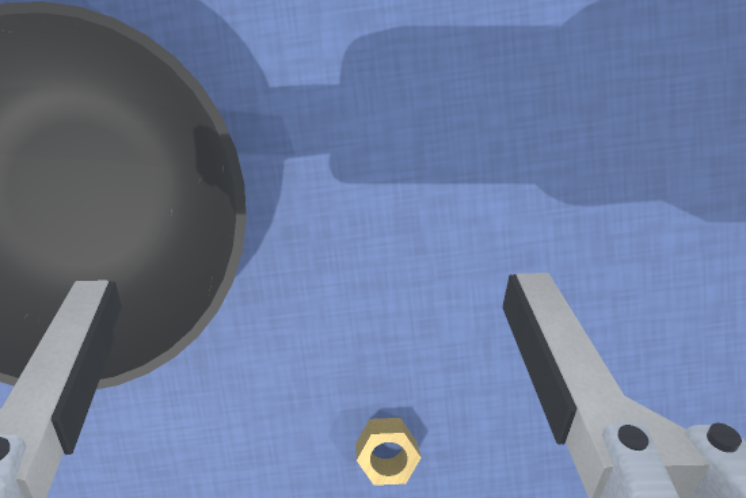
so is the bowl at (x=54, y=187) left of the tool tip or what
yes
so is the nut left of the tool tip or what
no
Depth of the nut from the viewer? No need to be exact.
21 cm
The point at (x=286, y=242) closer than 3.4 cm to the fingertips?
no
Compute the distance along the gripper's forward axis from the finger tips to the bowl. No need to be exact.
6 cm
